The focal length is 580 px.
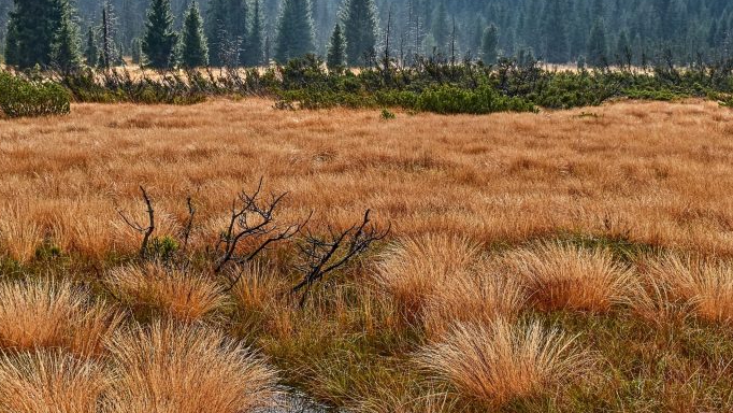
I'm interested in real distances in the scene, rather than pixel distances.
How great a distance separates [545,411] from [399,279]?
1494 millimetres

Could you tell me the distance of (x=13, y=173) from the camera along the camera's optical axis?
7.53m

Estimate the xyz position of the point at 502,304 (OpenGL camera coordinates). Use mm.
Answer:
(777, -564, -3352)

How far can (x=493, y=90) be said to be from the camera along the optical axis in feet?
71.1

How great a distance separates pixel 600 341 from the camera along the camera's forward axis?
309cm

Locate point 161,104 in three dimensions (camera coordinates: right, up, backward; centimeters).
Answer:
(-779, 386, -2170)

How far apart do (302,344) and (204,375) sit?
0.75 metres

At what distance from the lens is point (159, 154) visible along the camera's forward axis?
9378 mm

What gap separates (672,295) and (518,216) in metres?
2.04

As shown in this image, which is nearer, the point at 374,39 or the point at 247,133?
the point at 247,133

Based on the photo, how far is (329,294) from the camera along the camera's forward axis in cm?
374

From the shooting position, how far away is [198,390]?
7.50 ft

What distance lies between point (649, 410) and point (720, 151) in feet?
33.5

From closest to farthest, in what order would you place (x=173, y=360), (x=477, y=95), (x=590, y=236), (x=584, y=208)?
(x=173, y=360) → (x=590, y=236) → (x=584, y=208) → (x=477, y=95)

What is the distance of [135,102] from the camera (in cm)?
2224

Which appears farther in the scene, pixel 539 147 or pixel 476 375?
pixel 539 147

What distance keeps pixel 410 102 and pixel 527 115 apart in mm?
4119

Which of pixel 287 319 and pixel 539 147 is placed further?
pixel 539 147

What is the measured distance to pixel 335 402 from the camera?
2.62 meters

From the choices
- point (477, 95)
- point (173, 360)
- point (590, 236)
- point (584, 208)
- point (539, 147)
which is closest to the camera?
point (173, 360)

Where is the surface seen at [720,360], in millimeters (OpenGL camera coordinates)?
(1634, -713, -2740)

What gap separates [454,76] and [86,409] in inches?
963

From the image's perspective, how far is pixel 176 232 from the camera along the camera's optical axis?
490cm
